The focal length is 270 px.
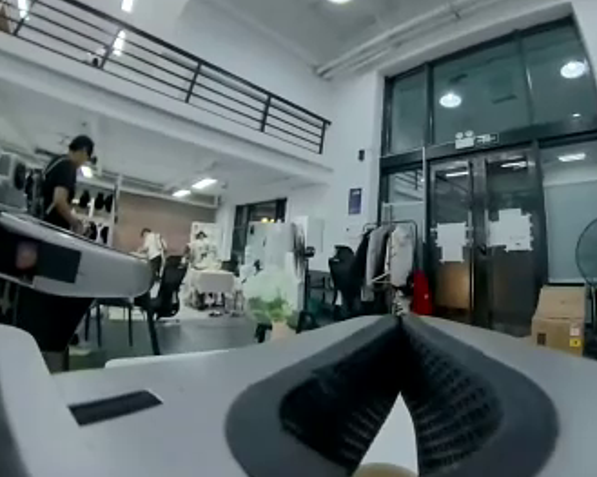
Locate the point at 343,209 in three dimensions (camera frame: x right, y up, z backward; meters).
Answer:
(0.852, 0.546, -5.297)

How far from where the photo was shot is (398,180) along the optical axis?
15.490ft

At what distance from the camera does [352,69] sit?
514.6 cm

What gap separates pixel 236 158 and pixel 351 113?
8.290ft

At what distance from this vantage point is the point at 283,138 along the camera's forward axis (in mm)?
5365

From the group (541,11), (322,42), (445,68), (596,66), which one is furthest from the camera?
(322,42)

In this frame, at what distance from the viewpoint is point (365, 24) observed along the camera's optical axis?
493.7 centimetres

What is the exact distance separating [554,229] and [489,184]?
1.155m

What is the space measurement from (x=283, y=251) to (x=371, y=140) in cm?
287.5

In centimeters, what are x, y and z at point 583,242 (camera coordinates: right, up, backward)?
(318.4, -21.8, -207.3)

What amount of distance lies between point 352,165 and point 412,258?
87.27 inches

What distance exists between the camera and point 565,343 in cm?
176.3

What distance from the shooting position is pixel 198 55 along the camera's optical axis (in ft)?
14.115

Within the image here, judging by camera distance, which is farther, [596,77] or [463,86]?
[463,86]

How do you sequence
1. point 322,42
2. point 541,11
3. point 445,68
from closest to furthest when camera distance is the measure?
1. point 541,11
2. point 445,68
3. point 322,42

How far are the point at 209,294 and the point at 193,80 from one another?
4.345 meters

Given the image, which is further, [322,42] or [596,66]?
[322,42]

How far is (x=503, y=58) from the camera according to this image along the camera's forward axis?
117.05 inches

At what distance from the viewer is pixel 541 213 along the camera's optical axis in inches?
102.48

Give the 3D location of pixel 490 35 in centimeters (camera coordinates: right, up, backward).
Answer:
(299.0, 341.0, -299.6)

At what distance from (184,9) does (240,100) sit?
2005 mm

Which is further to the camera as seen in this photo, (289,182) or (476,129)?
(289,182)

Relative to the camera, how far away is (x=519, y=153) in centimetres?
282.5
